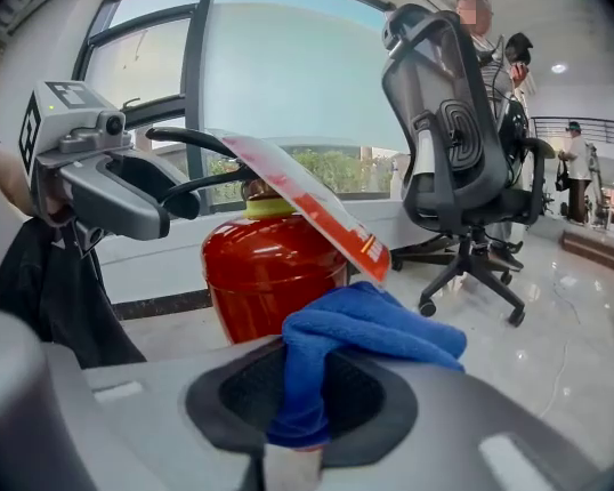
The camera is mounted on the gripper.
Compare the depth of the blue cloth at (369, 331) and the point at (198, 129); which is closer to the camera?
blue cloth at (369, 331)
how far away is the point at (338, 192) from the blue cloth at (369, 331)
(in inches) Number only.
48
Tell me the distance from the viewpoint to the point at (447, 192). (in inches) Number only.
17
